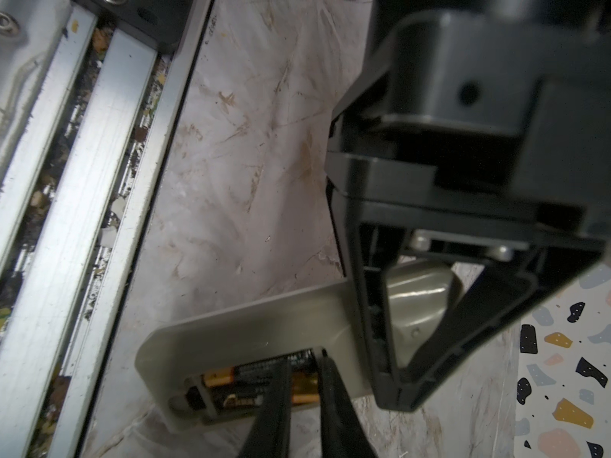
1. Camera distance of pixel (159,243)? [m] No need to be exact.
Maybe 0.16 meters.
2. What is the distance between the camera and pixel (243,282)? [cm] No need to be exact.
Roughly 19 centimeters.
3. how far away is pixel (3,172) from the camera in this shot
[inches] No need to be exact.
The depth is 5 inches.
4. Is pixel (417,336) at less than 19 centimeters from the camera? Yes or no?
yes
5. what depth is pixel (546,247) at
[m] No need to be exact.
It's 0.07 meters away.
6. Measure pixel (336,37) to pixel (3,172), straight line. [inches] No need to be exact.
About 10 inches, straight-line.
